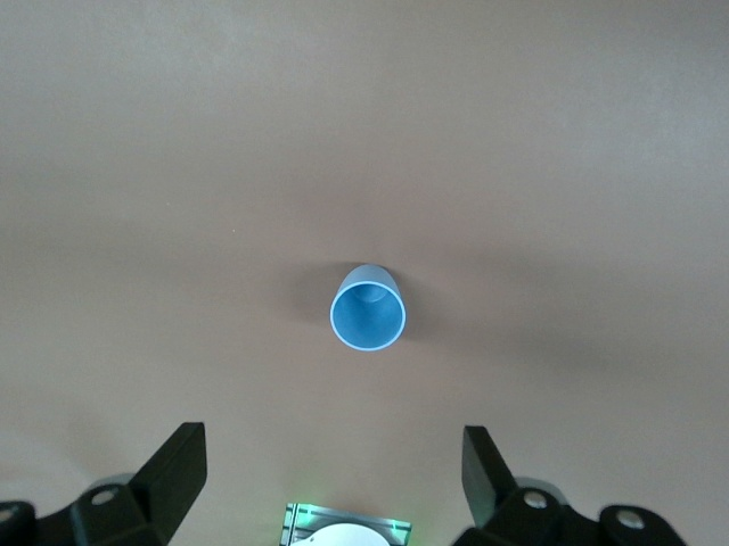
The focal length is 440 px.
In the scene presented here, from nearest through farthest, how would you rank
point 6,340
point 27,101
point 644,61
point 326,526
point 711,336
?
point 644,61
point 27,101
point 711,336
point 6,340
point 326,526

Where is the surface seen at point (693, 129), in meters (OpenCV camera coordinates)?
(0.357, -0.160, 0.479)

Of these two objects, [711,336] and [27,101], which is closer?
[27,101]

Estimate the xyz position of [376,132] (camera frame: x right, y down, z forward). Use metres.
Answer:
(0.010, -0.160, 0.493)

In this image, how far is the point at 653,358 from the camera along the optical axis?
22.27 inches

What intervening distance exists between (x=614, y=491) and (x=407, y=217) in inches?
19.95

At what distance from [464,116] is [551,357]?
0.325 metres

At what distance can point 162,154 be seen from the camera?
1.669ft

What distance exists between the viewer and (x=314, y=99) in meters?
0.484

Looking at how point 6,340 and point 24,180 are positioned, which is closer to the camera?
point 24,180

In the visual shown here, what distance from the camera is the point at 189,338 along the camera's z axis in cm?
58.3

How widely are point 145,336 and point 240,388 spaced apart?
144 mm

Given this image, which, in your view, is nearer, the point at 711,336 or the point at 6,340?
the point at 711,336

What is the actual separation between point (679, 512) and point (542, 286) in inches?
16.69

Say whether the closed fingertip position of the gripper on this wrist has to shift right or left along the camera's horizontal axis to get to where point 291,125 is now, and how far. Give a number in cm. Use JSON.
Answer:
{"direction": "left", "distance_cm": 7.5}

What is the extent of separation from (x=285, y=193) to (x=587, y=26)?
36.9cm

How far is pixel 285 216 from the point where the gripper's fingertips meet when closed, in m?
0.396

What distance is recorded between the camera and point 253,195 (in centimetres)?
52.0

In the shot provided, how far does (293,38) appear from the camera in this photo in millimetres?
466

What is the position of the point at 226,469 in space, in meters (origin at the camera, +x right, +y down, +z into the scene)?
(-0.209, 0.289, 0.649)

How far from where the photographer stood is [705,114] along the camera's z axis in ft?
1.553

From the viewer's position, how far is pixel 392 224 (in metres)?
0.526

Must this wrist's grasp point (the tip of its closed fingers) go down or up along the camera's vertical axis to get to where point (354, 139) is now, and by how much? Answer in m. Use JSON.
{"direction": "up", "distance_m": 0.213}

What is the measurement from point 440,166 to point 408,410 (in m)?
0.327

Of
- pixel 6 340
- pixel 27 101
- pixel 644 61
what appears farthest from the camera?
pixel 6 340

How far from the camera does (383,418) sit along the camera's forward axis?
2.003ft

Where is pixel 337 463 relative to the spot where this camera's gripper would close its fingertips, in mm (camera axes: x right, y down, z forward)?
(-32, 215, 474)
